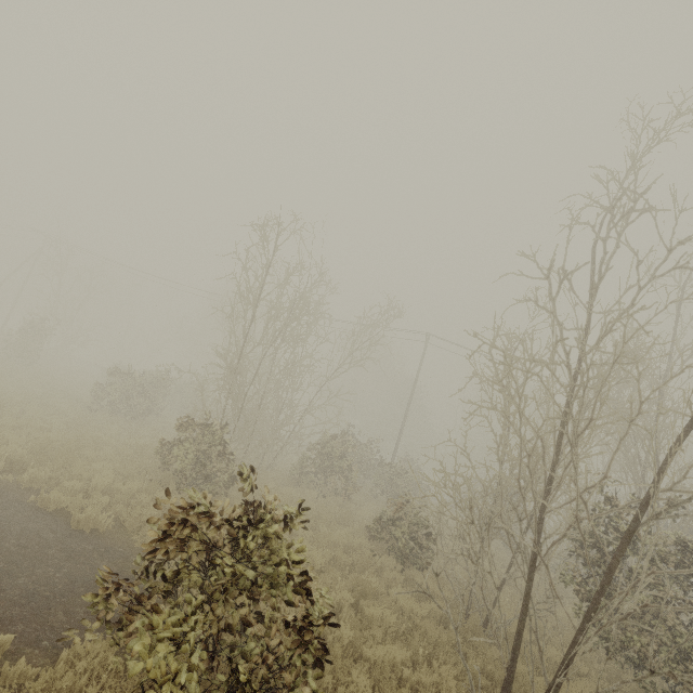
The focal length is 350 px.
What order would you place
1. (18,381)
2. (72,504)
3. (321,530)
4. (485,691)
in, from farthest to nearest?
1. (18,381)
2. (321,530)
3. (72,504)
4. (485,691)

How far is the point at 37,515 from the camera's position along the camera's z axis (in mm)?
7367

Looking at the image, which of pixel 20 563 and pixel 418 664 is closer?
pixel 20 563

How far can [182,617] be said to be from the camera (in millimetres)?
3209

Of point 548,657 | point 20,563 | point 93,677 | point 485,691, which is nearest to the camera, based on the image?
point 93,677

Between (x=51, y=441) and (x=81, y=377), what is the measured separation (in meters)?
21.2

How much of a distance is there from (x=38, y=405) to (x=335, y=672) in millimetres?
17291

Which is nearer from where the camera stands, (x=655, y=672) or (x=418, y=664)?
(x=655, y=672)

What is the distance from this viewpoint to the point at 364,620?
702 centimetres

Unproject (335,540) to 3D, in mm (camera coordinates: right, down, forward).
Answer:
(-350, 5982, 10664)

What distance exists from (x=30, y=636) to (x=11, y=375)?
21.5 metres

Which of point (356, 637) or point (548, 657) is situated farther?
point (548, 657)

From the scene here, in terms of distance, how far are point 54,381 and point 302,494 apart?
18.3 meters

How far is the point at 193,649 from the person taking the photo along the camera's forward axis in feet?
9.76

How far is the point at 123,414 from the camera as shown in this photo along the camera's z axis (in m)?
19.0

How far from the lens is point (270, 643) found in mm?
3791

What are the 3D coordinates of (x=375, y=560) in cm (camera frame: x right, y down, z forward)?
(83, 618, 1001)

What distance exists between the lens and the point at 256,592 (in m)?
3.87

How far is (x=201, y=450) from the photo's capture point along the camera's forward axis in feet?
37.0

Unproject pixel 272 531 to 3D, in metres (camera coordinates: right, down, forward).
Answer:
(-0.80, 1.99, 3.73)

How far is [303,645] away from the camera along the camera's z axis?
11.4 ft
